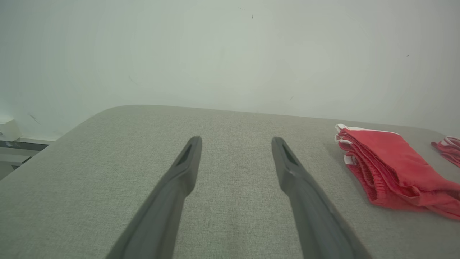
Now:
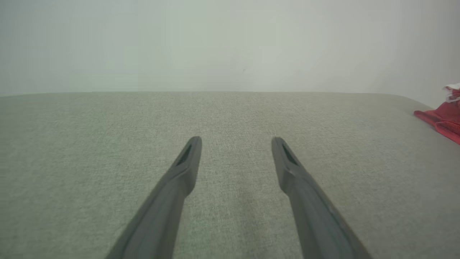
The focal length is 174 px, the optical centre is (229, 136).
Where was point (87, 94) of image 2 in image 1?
[193, 109]
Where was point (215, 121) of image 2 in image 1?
[272, 131]
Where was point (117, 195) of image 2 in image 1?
[230, 157]
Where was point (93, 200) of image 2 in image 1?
[220, 157]
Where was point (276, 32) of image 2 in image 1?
[319, 71]
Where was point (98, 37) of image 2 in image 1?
[195, 73]
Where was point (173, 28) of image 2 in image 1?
[243, 69]
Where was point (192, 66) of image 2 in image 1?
[252, 94]
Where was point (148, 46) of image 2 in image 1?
[224, 80]
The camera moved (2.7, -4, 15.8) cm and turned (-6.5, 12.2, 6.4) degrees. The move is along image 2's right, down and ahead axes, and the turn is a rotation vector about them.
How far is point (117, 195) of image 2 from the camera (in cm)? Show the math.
Match in image 1: (230, 157)
Lens distortion: small
Without the rotation = (230, 157) rotated by (6.5, -12.2, -6.4) degrees = (194, 139)
Parallax in x = 194 − 117 = 77 px
Pixels from centre = 194 − 229 = -35 px
Depth = (focal length × move right − pixels from centre × move ahead) ÷ parallax = (174 × 2.7 − (-35) × 15.8) ÷ 77 = (469.8 − (-553)) ÷ 77 = 1022.8 ÷ 77 = 13.3 cm
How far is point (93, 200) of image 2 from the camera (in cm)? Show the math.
Match in image 1: (220, 157)
Lens distortion: too large to triangulate
Estimated depth ≈ 12.5 cm
